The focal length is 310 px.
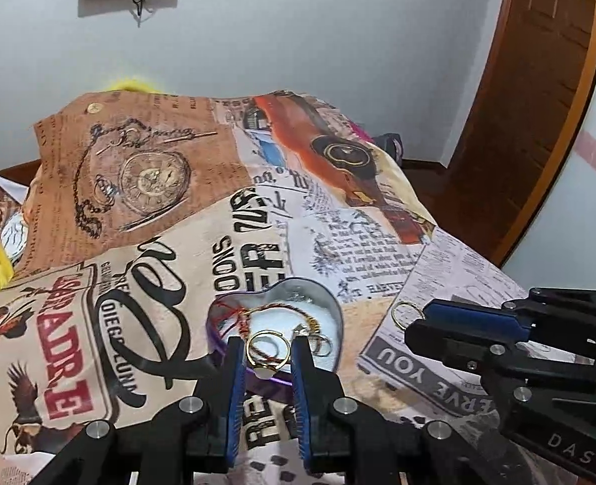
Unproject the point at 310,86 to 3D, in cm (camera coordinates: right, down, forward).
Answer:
(7.6, -79.3, 142.6)

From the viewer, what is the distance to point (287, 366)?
185mm

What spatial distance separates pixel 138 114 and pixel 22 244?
0.33m

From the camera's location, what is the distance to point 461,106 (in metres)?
1.83

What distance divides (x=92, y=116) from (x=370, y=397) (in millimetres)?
607

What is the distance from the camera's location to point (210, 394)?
80 mm

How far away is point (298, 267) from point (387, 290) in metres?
0.09

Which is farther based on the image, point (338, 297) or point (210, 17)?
point (210, 17)

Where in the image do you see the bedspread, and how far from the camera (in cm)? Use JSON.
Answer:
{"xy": [168, 246], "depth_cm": 31.3}

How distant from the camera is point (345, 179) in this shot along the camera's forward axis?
0.65m

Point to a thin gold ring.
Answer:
(266, 353)

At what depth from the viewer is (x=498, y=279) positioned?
33.3cm

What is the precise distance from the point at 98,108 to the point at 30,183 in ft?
0.69

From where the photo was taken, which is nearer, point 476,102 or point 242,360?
point 242,360

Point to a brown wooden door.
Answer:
[540,81]

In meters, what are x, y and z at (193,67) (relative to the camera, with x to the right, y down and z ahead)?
(-0.436, -0.777, 1.140)

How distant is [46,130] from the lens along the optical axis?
1.365ft

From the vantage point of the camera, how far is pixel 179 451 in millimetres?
55

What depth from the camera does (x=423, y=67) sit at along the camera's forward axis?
154.2 centimetres

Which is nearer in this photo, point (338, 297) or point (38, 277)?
point (338, 297)
